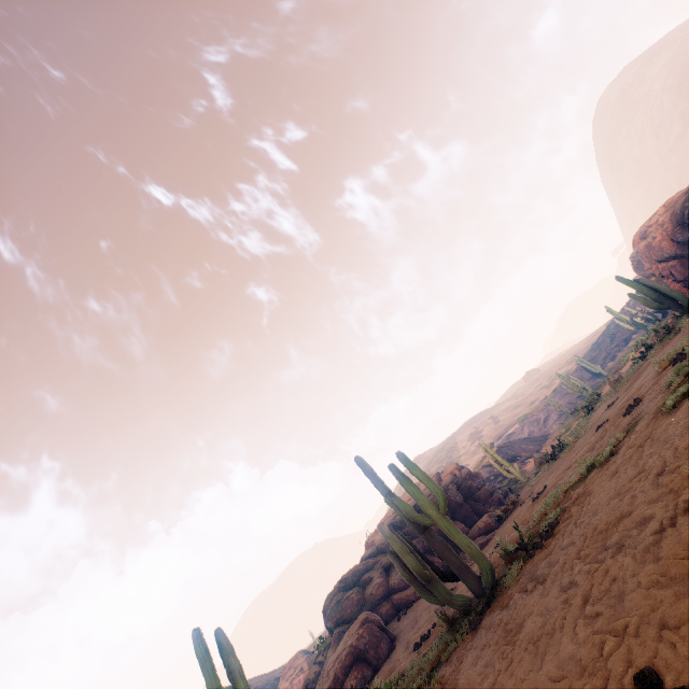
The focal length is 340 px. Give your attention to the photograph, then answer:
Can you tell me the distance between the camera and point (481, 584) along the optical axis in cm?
690

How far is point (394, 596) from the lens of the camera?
635 inches

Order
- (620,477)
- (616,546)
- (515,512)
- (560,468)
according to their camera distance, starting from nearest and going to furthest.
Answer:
(616,546)
(620,477)
(560,468)
(515,512)

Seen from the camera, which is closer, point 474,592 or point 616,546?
point 616,546

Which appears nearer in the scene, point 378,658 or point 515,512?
point 378,658

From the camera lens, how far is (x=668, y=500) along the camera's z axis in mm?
3373

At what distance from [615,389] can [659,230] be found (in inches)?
517

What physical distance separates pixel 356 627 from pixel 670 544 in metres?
14.2

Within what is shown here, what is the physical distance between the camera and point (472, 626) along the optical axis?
590 centimetres

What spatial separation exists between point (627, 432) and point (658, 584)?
6.22m

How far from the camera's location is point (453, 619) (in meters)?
7.18

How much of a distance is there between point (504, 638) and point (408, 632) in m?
10.4

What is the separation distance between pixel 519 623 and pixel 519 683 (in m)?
1.42

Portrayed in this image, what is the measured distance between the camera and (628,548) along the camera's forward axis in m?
3.32

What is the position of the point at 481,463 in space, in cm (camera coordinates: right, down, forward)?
(1397, 1211, 3506)

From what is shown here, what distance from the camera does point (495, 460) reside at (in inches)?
897

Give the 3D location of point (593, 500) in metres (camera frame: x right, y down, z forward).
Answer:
(4.06, 2.53, 5.61)

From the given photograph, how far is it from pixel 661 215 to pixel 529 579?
26539 mm

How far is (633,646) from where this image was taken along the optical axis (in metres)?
2.18

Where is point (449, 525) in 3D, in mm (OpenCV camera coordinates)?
(2188, 3781, 7180)

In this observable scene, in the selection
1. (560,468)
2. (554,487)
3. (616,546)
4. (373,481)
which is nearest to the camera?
(616,546)

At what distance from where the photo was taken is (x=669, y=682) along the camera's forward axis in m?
1.75
